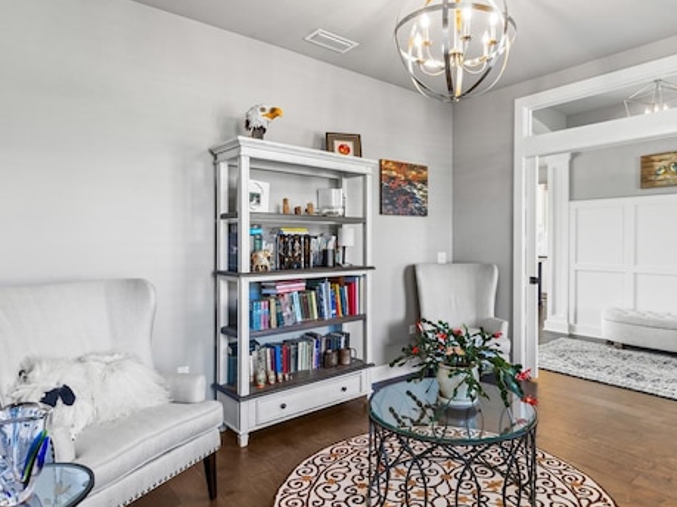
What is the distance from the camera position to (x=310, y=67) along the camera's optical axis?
374 centimetres

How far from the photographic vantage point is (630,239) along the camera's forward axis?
525 centimetres

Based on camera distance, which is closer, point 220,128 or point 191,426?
point 191,426

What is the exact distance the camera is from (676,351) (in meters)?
4.46

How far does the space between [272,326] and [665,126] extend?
10.6 feet

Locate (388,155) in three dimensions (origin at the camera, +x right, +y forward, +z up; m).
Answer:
(0.50, 4.26, 0.94)

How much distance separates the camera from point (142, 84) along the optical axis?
3.01 metres

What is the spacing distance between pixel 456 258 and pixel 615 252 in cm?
238

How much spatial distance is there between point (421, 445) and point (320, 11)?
2932mm

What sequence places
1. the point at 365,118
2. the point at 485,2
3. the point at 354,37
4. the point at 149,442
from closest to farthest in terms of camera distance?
1. the point at 149,442
2. the point at 485,2
3. the point at 354,37
4. the point at 365,118

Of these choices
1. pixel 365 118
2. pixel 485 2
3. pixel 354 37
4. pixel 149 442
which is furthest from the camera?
pixel 365 118

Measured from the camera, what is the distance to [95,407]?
2.16 m

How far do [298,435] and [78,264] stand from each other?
172 cm

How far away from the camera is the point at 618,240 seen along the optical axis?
537 centimetres

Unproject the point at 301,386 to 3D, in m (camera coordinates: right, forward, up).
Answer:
(-0.24, 3.19, -0.93)

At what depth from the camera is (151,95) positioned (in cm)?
304

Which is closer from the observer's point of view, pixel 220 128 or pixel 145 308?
pixel 145 308

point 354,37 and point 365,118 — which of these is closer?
point 354,37

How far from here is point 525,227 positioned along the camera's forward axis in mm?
4093

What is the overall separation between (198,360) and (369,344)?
1.25 m

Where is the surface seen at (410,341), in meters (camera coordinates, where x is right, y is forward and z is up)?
(0.74, 4.45, -0.88)

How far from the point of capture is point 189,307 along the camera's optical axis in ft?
10.6

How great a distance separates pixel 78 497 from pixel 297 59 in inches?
126
